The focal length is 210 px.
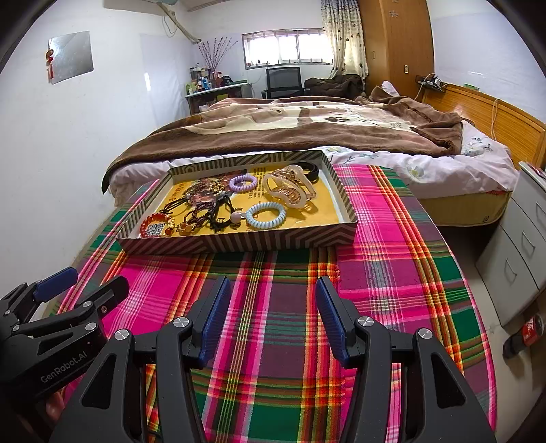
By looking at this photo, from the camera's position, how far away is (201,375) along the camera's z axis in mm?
141

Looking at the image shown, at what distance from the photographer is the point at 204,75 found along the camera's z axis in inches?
82.86

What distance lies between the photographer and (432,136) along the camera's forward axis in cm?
72.6

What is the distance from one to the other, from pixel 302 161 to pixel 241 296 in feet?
0.98

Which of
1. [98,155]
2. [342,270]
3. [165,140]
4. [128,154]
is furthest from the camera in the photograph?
[98,155]

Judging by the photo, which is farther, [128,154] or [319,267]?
[128,154]

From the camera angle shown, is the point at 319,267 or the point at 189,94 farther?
the point at 189,94

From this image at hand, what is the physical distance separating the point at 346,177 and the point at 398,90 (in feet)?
6.24

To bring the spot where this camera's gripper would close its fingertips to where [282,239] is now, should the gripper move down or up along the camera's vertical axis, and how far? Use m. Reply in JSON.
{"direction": "up", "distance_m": 0.024}

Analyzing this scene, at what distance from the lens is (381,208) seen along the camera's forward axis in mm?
288

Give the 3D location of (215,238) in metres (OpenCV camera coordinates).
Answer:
(-0.063, 0.011, 0.229)

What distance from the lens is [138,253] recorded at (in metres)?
0.26

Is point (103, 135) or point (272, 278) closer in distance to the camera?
point (272, 278)

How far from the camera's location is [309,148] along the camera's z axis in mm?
634

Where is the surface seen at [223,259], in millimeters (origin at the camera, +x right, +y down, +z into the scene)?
(-58, 36, 245)

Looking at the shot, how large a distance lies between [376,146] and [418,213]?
0.48 meters

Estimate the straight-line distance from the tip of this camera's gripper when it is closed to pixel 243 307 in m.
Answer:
0.08

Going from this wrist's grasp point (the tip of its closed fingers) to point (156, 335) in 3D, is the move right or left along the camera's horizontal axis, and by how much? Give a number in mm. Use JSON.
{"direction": "left", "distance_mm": 49}

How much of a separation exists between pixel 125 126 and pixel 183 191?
154.3 centimetres

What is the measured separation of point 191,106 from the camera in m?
2.16

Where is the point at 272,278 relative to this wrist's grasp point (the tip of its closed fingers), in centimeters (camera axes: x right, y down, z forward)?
(0.0, 1.6, 8.7)

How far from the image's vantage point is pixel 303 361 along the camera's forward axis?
0.15m

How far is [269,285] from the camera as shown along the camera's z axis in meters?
0.21

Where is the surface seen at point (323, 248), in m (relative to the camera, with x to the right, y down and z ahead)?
(0.061, 0.023, 0.241)

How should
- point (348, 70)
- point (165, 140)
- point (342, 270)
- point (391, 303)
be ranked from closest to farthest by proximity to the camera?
point (391, 303) → point (342, 270) → point (165, 140) → point (348, 70)

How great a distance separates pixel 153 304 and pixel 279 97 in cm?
262.5

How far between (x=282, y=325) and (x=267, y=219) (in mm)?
151
